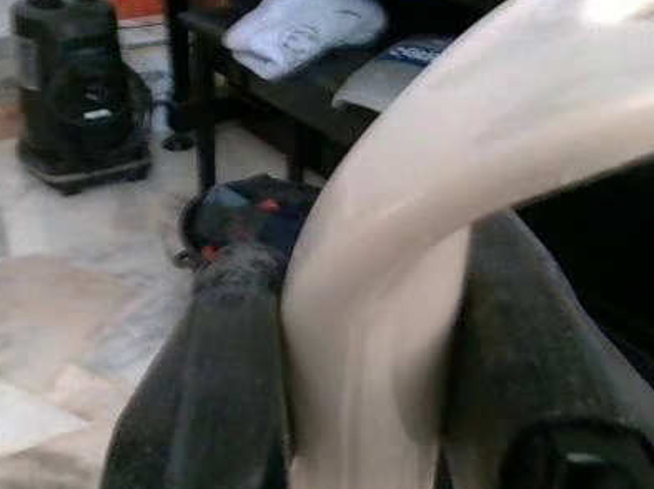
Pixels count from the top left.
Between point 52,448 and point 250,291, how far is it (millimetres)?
Just about 1019 mm.
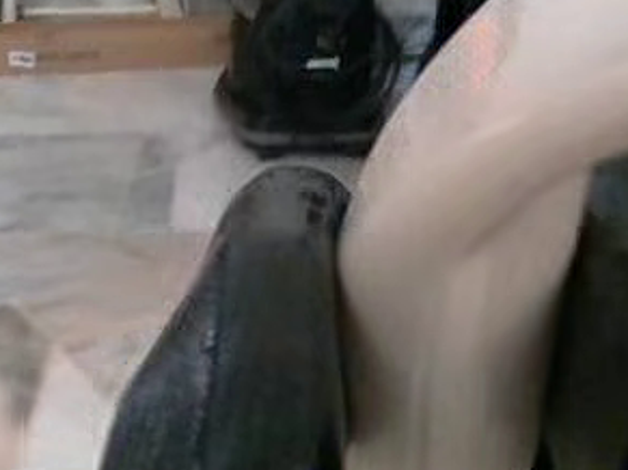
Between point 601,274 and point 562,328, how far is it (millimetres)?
Just about 6 mm.
